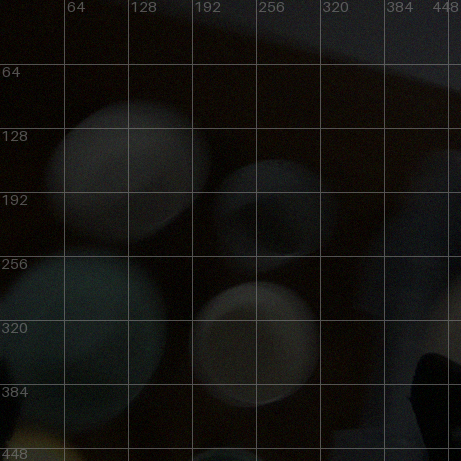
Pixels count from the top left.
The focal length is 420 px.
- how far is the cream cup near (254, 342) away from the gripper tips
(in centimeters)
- 21.7 cm
